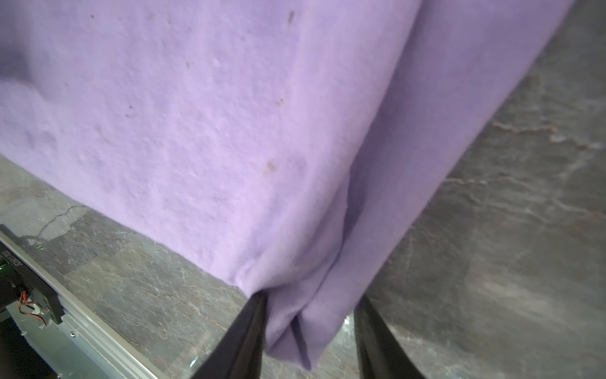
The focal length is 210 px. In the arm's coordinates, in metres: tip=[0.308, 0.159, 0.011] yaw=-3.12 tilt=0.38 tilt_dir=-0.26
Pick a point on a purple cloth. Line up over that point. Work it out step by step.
Purple cloth: at (295, 331)
Where the gripper would land: (308, 305)
Error right in the picture ~ -0.004 m
Error up in the picture ~ -0.008 m
Picture right, in the arm's axes = (cos(yaw), sin(yaw)) = (cos(-3.12), sin(-3.12)) = (-1.000, -0.022)
Picture up, in the arm's axes = (-sin(yaw), cos(yaw)) = (0.022, -1.000)
Move = error right * picture right + error up * picture up = -0.004 * (-1.000, -0.022) + (-0.008) * (0.022, -1.000) = (0.004, 0.008) m
Target = tip + move = (0.308, 0.159) + (0.004, 0.008) = (0.312, 0.167) m
Distance to move = sqrt(0.004**2 + 0.008**2) = 0.009 m
Lined up already (within 0.02 m)? 0.009 < 0.02, so yes
